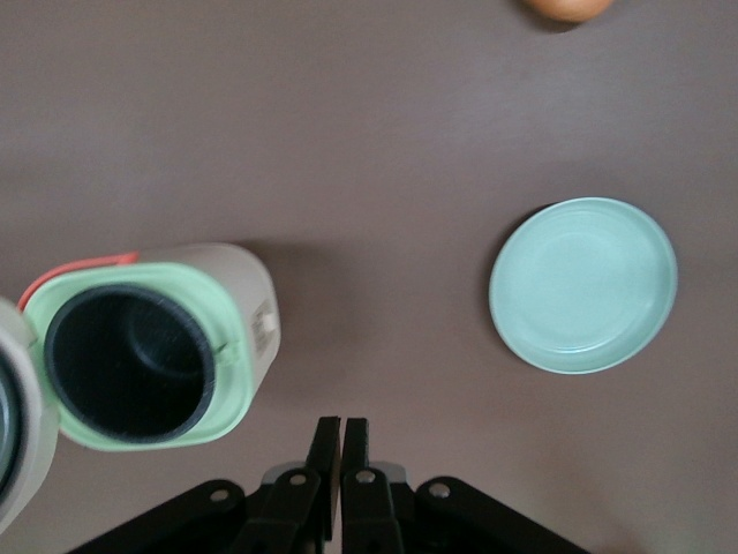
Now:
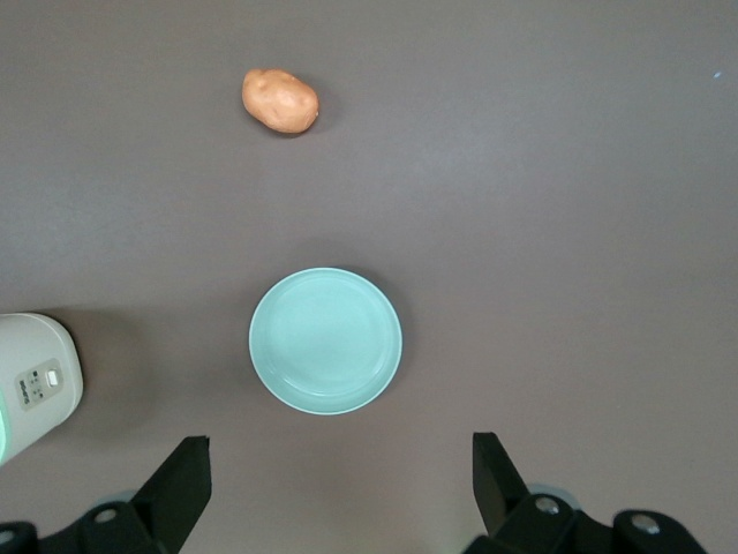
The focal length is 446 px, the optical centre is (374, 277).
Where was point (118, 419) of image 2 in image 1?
[314, 373]
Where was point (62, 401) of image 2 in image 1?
[272, 348]
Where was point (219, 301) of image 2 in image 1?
[450, 237]
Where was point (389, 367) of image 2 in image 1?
[650, 322]
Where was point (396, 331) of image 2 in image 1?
[667, 279]
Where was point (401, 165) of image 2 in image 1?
[701, 69]
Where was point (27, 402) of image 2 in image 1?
[258, 349]
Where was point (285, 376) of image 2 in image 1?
[522, 329]
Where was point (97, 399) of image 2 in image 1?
[291, 349]
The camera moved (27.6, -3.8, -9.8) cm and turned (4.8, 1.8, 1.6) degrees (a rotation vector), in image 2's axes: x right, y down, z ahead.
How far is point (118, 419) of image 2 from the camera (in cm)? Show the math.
Same point in image 1: (314, 373)
Lens distortion: small
Corrected for the turn = (314, 373) rotated by (-4.8, -1.8, -1.6) degrees = (301, 415)
Disparity in x = 301 − 118 = 183 px
Pixels from centre = 301 − 374 = -73 px
Depth = (focal length × move right − pixels from centre × move ahead) / disparity = (446 × 27.6 − (-73) × (-9.8)) / 183 = (12309.6 − 715.4) / 183 = 11594.2 / 183 = 63.4 cm
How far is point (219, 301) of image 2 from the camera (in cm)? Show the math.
Same point in image 1: (450, 237)
Lens distortion: small
Corrected for the turn = (450, 237) rotated by (-4.8, -1.8, -1.6) degrees = (435, 273)
Disparity in x = 435 − 219 = 216 px
Pixels from centre = 435 − 374 = 61 px
Depth = (focal length × move right − pixels from centre × move ahead) / disparity = (446 × 27.6 − 61 × (-9.8)) / 216 = (12309.6 − (-597.8)) / 216 = 12907.4 / 216 = 59.8 cm
